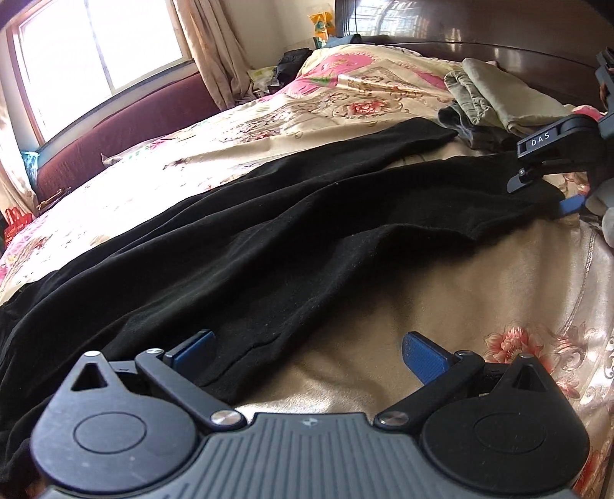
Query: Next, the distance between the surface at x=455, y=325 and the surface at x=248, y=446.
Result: Roughly 0.159 m
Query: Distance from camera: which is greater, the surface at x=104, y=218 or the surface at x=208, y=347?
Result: The surface at x=104, y=218
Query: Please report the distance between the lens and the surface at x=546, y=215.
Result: Roughly 0.219 m
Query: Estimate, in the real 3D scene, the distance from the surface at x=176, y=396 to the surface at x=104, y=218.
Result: Roughly 0.605 m
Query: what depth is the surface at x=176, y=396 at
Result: Roughly 0.066 m
